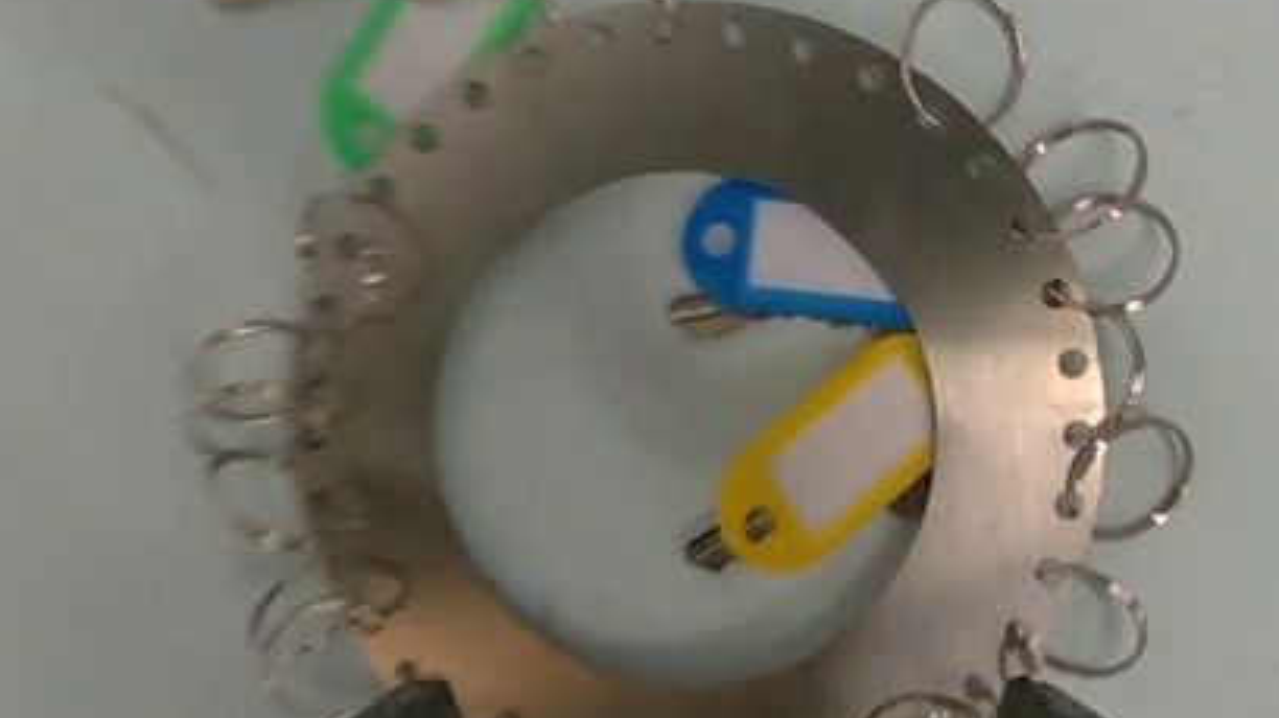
Operator: Which direction should the blue-tagged key at column 772, row 264 be nudged, left or right, to bring it sideways toward the smooth green plastic key tag at column 421, row 39 in the picture?
Robot: Left
Operator: Ranked by vertical place in the image, with rank 1 nearest the top edge, which of the smooth green plastic key tag at column 421, row 39 or the blue-tagged key at column 772, row 264 has the lower-numbered rank?
Robot: The smooth green plastic key tag
